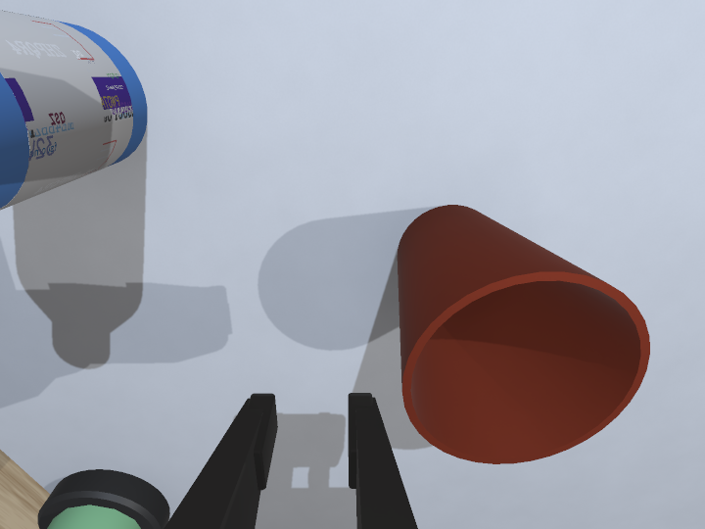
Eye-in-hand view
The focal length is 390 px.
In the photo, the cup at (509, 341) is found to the right of the gripper.
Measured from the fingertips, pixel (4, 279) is 217 mm away.
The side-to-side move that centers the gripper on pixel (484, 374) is 75 mm to the right.
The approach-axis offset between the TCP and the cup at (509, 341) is 65 mm.
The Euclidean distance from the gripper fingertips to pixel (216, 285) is 133 mm.
